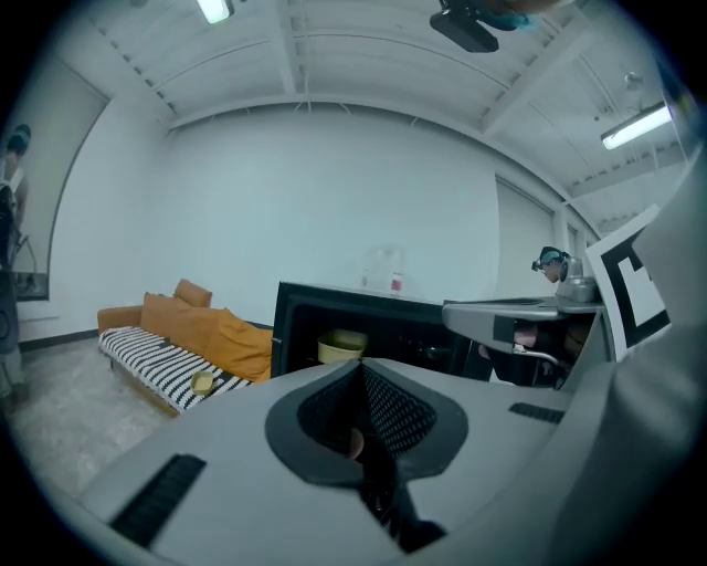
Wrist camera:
Operator: What's the distance between the point at [331, 233] and the point at [231, 349], in feet? Tell me briefly.
Robot: Somewhere around 3.5 ft.
Operator: How far away from the viewer does the point at [352, 258] sit, in feet? Tell me briefly.
Robot: 4.0 ft.
Operator: Who is nearer to the camera, the point at [231, 349] or the point at [331, 233]? Answer in a sentence.
Robot: That's the point at [231, 349].
